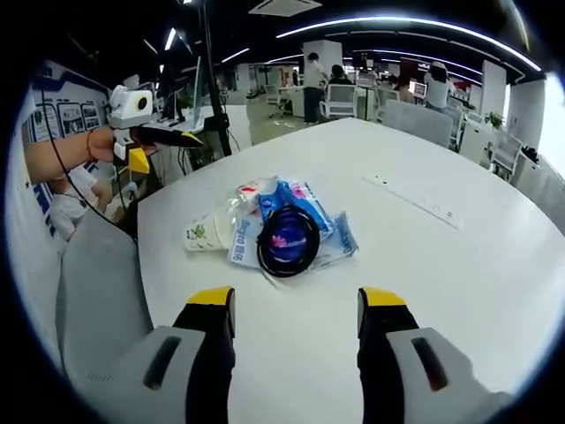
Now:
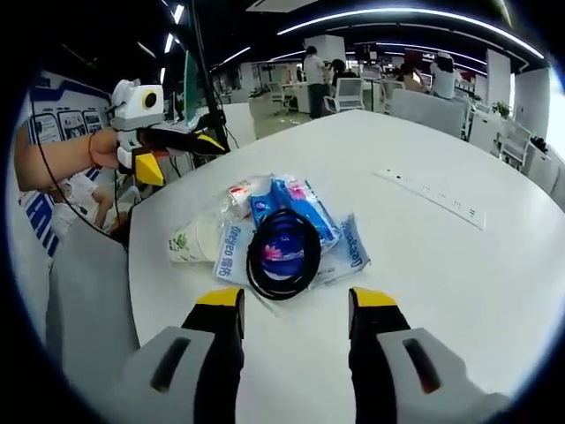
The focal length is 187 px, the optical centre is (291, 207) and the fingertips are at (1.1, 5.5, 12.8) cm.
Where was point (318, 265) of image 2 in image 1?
[316, 251]
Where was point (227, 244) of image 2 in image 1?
[239, 234]
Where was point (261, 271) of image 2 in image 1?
[270, 256]
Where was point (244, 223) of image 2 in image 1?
[253, 218]
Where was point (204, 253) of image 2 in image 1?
[220, 241]
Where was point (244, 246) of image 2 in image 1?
[253, 236]
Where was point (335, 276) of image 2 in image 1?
[329, 259]
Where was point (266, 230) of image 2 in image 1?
[273, 223]
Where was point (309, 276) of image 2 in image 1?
[309, 260]
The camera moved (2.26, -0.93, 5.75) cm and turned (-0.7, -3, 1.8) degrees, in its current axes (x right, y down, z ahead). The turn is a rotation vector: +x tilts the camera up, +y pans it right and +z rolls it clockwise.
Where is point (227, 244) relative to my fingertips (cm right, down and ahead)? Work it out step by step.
In image 1: (239, 234)
Lens distortion: too large to triangulate
Depth by eye: about 26.5 cm
Right of the camera: about -9.6 cm
Down from the camera: about 5.6 cm
Offset = (right, down, depth) - fingertips = (-9.6, 5.6, 26.5) - (1.1, 5.5, 12.8) = (-10.7, 0.1, 13.7) cm
Would the fingertips close on that exact spot? no
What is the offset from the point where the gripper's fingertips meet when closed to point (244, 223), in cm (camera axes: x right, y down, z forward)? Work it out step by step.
In image 1: (253, 218)
Lens distortion: small
Corrected for the turn = (253, 218) rotated by (0.7, 3, -1.8) degrees = (263, 217)
Shift in x = 263 - 244 = 19 px
Pixels from centre = 263 - 291 = -28 px
Depth = (focal length * move right - pixels from centre * move ahead) / shift = (187 * 2.26 - (-28) * 5.75) / 19 = (422.62 - (-161)) / 19 = 583.62 / 19 = 30.7 cm
Right of the camera: about -7.8 cm
Down from the camera: about 2.8 cm
Offset = (right, down, depth) - fingertips = (-7.8, 2.8, 30.7) - (1.1, 5.5, 12.8) = (-8.9, -2.7, 17.9) cm
Would the fingertips close on that exact spot? no
